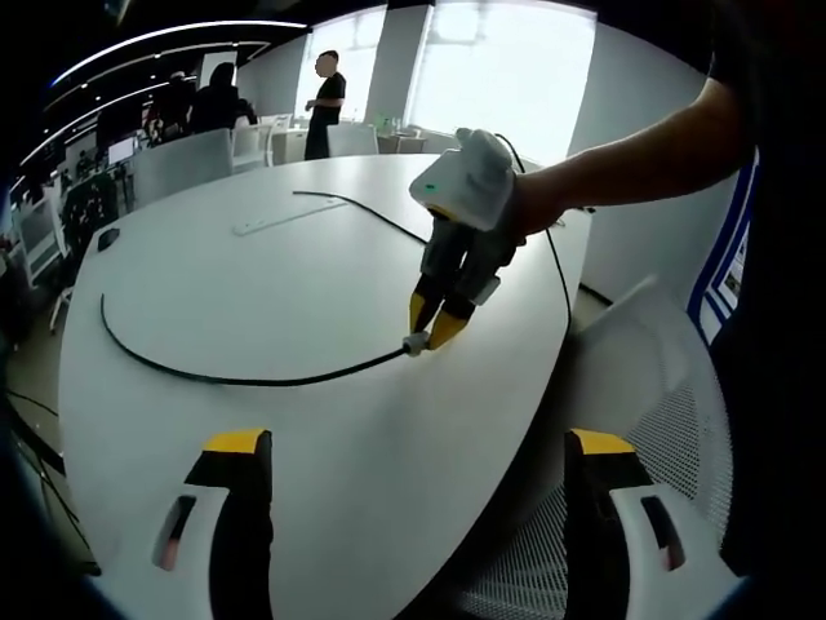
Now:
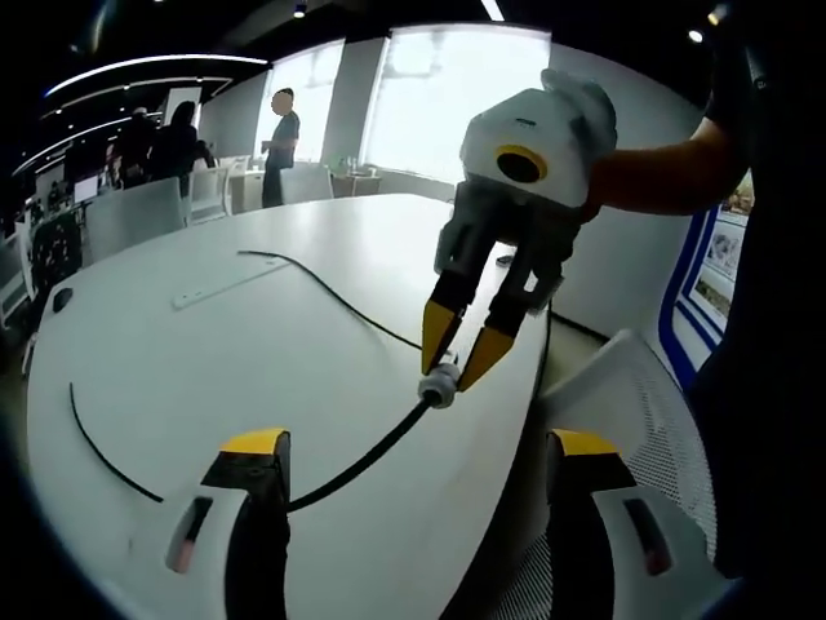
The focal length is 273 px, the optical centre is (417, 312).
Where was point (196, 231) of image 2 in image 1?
[248, 177]
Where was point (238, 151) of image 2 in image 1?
[279, 110]
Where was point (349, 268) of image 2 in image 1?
[404, 209]
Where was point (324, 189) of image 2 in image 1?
[370, 146]
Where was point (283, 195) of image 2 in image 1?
[330, 149]
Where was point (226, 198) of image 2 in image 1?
[268, 153]
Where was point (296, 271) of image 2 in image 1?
[355, 209]
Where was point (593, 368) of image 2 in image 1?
[623, 307]
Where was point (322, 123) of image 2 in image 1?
[365, 85]
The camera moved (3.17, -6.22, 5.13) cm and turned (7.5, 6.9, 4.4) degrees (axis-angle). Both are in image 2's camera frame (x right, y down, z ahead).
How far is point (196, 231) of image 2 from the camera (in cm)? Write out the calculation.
In image 1: (248, 177)
Lens distortion: too large to triangulate
Estimated depth ≈ 70.6 cm
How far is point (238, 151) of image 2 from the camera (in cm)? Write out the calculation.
In image 1: (279, 110)
Lens distortion: too large to triangulate
Estimated depth ≈ 355.0 cm
